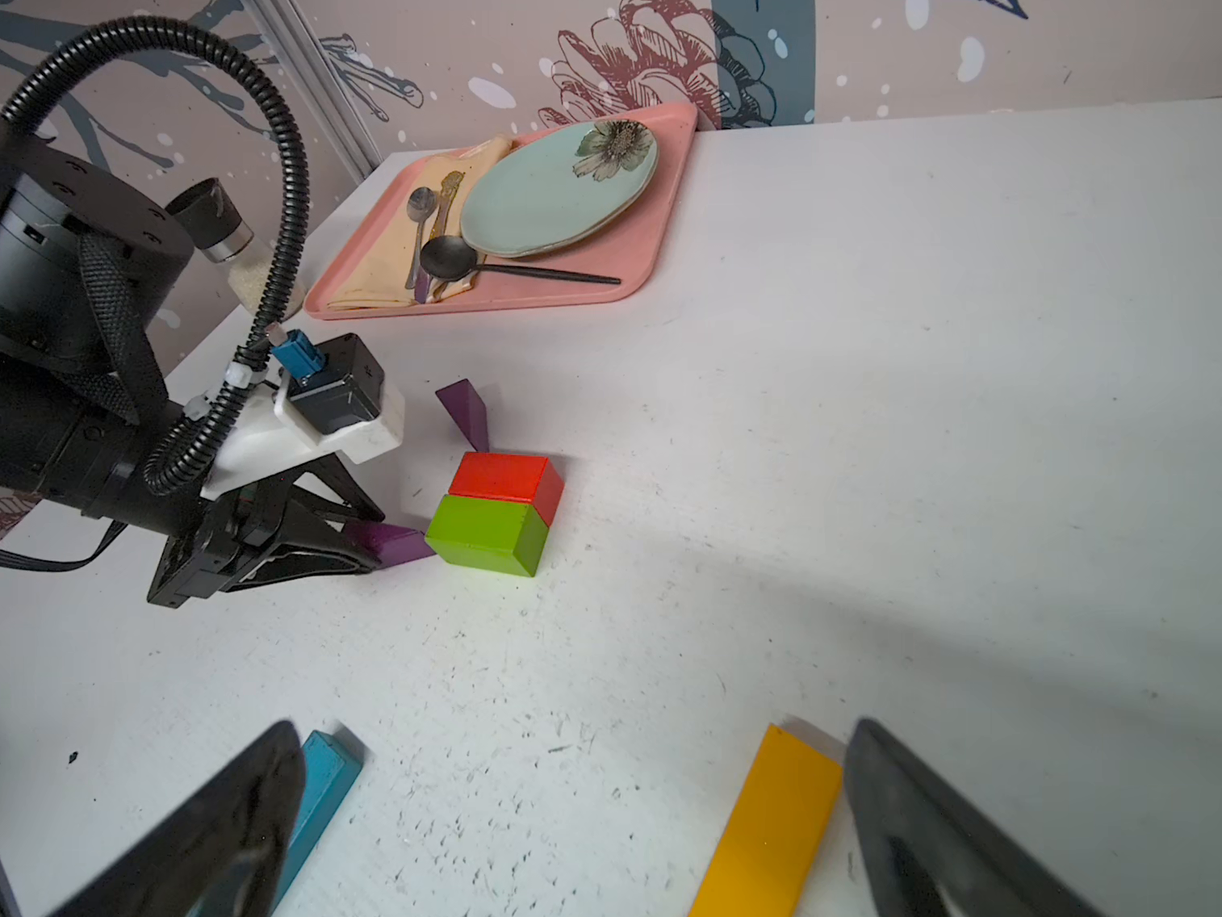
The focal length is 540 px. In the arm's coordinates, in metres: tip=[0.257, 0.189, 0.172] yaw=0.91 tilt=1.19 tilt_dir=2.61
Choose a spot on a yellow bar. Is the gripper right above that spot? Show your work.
Yellow bar: at (753, 881)
Spot straight below the gripper: (700, 855)
Offset right in the image ≈ 0.020 m
Offset up in the image ≈ -0.009 m
Image right, in the arm's axes = (cos(yaw), sin(yaw)) = (cos(0.91), sin(0.91)) = (0.614, 0.790)
Image up, in the arm's axes = (-sin(yaw), cos(yaw)) = (-0.790, 0.614)
Move = offset right × image right + offset up × image up = 0.020 × (0.614, 0.790) + (-0.009) × (-0.790, 0.614) = (0.019, 0.010) m
Target = tip + move = (0.257, 0.189) + (0.019, 0.010) = (0.276, 0.199) m
Length of the move = √(0.019² + 0.010²) = 0.021 m
Lined up (within 0.02 m)? 0.021 ≥ 0.02, so no
